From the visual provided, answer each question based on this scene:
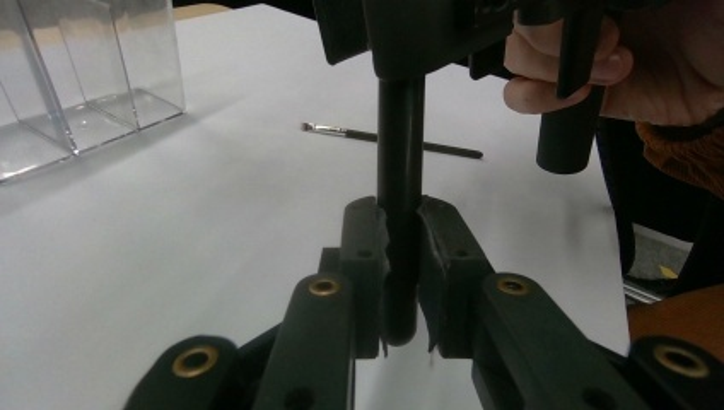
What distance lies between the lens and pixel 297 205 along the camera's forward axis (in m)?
0.222

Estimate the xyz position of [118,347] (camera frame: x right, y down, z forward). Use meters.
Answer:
(-0.094, 0.055, 0.142)

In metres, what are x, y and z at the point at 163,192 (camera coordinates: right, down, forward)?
(-0.113, -0.007, 0.211)

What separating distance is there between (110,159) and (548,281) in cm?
27.1

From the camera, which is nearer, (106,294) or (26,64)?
(106,294)

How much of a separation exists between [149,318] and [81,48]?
0.152 meters

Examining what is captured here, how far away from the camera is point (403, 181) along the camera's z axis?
81 millimetres

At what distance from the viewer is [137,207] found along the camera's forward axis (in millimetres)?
198

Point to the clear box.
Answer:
(75, 77)

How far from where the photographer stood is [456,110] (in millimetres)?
371

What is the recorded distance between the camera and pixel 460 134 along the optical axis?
0.333 m

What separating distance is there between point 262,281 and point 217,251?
0.095ft

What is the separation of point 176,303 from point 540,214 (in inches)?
9.12

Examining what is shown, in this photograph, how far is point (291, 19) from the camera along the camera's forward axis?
509 millimetres

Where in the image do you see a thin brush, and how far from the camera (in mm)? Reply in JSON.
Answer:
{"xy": [361, 135], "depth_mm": 292}

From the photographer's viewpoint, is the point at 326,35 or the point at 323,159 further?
the point at 323,159

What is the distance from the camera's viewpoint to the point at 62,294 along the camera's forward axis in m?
0.154

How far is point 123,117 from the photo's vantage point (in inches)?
9.27
